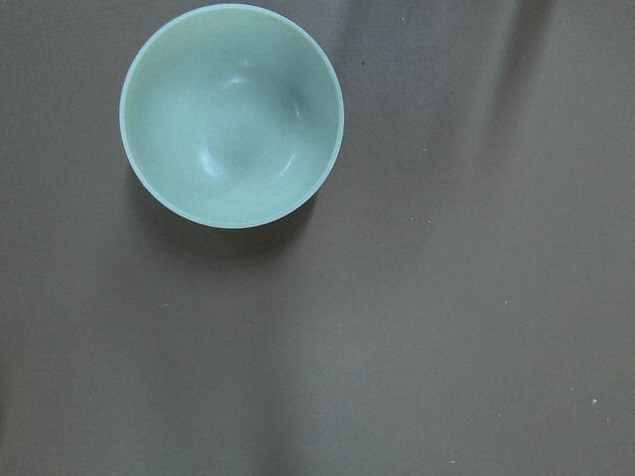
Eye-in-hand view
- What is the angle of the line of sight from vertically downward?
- 2°
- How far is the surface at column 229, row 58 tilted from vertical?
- 30°
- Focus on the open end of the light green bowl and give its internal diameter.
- 5 inches
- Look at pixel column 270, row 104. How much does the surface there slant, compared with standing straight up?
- 79°
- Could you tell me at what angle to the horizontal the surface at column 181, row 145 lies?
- 35°
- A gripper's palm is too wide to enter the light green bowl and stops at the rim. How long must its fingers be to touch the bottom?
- 2 inches
